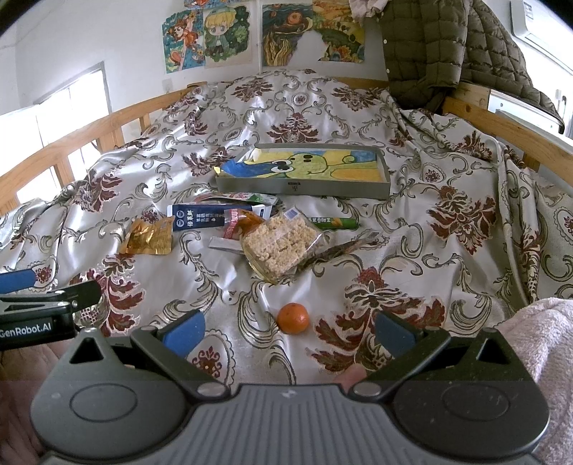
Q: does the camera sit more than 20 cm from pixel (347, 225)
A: Yes.
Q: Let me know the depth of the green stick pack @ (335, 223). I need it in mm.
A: 442 mm.
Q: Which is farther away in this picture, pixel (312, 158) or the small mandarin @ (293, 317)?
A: Pixel (312, 158) is the more distant one.
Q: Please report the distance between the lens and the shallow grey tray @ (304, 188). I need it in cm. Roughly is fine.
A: The shallow grey tray @ (304, 188) sits about 51 cm away.
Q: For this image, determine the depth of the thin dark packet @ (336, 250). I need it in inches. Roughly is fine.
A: Roughly 15 in.
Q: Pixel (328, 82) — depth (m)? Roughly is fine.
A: Depth: 0.91 m.
